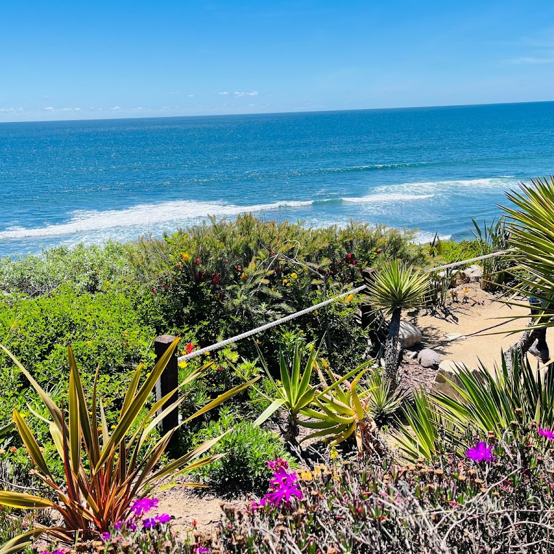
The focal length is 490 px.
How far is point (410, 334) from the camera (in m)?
5.750
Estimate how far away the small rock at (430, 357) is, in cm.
535.5
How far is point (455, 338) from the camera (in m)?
6.258
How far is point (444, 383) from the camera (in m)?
4.414
